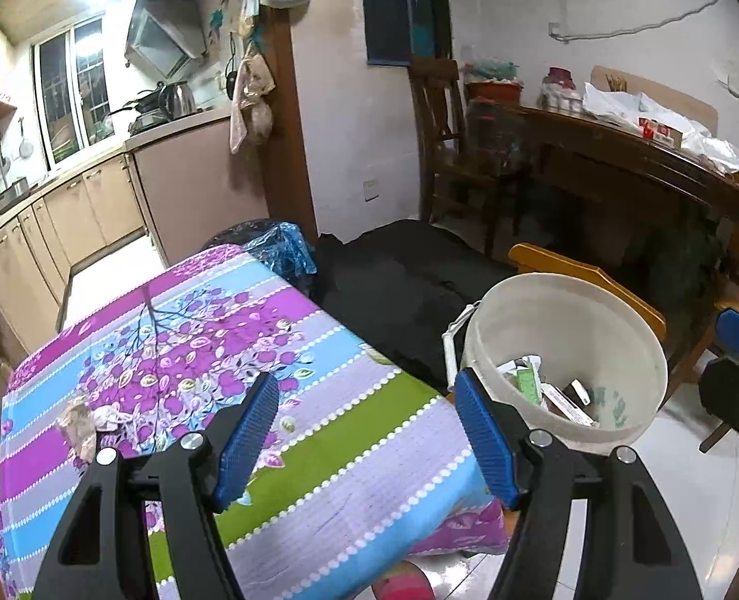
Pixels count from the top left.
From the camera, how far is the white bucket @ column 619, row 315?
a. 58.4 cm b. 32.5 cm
b
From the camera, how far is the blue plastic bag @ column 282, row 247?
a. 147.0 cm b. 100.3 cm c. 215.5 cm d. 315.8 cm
b
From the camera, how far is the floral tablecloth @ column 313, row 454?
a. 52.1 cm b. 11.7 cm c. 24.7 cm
c
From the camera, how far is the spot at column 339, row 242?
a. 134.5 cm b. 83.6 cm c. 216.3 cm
a
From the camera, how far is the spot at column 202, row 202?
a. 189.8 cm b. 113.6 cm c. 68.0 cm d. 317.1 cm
b
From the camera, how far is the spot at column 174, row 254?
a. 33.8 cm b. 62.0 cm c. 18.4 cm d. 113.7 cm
d
